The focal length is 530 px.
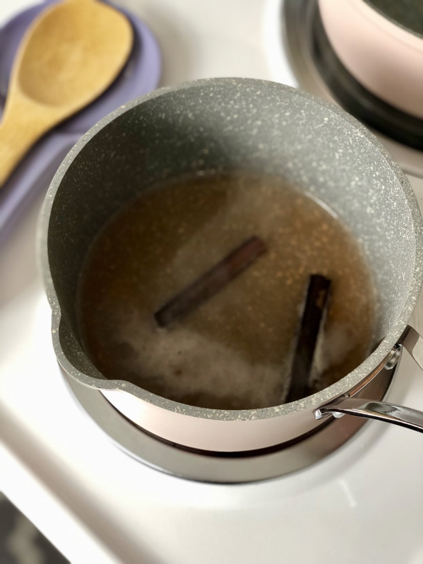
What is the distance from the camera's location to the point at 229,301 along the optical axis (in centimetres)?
45

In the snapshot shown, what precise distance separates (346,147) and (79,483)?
32cm

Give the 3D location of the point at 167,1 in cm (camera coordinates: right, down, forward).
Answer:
(-4, -27, 52)

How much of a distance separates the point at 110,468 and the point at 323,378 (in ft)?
0.57

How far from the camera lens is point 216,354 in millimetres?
429

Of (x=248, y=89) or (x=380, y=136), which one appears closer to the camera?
(x=248, y=89)

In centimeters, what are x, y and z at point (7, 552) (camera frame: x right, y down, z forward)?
(-16, 21, 41)

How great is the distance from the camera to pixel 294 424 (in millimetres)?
316

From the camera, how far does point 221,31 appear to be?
1.69 ft

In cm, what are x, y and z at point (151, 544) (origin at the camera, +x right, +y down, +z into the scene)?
(-4, 18, 37)

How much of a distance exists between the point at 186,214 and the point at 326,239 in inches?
5.1

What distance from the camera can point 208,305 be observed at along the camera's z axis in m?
0.45

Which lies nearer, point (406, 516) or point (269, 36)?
point (406, 516)

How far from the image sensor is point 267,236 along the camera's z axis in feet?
1.57

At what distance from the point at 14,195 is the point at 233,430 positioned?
27 cm

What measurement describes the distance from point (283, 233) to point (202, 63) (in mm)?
180

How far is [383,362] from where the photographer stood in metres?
0.29

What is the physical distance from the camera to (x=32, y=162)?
45 cm

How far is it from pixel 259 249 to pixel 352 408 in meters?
0.20

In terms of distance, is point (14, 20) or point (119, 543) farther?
point (14, 20)

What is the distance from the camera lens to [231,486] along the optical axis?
383 millimetres
